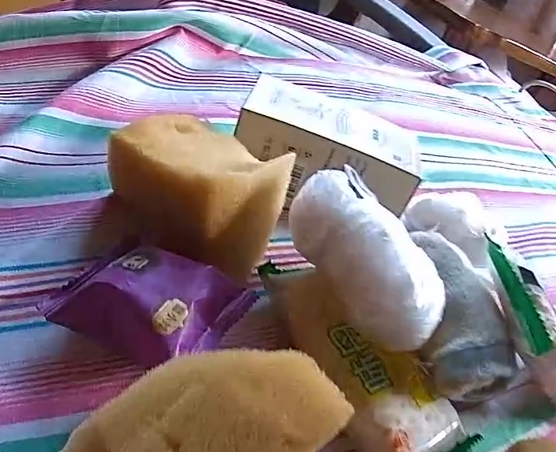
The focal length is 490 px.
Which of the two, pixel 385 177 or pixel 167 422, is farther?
pixel 385 177

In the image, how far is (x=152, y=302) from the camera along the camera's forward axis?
6.21 inches

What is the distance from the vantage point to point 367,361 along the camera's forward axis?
18.1 centimetres

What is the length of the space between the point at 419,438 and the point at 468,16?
966 mm

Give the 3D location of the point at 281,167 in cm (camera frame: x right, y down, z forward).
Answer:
(0.2, -2.5, 20.6)

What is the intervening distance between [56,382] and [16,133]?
0.15 m

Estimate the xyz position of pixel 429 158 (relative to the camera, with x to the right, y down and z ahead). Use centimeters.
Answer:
(12.2, -5.8, 37.8)

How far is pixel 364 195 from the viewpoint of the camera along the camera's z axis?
198mm

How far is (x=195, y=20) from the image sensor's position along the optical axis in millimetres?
361

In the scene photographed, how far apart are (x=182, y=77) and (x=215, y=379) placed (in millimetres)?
289

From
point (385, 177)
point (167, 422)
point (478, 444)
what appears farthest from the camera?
point (385, 177)

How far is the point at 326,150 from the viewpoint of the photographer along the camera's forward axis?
24.7cm

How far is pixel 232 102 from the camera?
342 millimetres

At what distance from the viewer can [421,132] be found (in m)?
0.41

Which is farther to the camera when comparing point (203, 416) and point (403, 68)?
point (403, 68)

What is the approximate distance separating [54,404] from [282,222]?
15.2 cm

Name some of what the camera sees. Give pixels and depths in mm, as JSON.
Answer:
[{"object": "yellow sponge", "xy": [208, 441], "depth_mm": 96}]

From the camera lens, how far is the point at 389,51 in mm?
559
